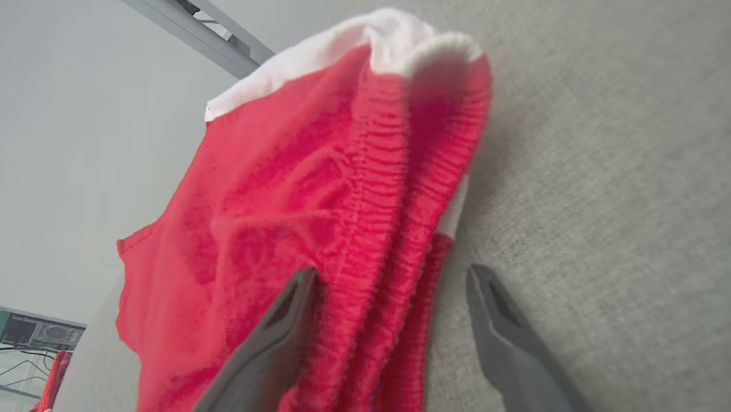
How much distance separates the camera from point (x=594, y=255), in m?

0.08 m

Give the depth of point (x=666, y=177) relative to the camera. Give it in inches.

3 in

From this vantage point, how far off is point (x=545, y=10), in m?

0.11 m

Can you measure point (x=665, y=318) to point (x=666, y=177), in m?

0.03 m

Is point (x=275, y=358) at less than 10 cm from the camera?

Yes

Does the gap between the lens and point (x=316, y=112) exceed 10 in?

No

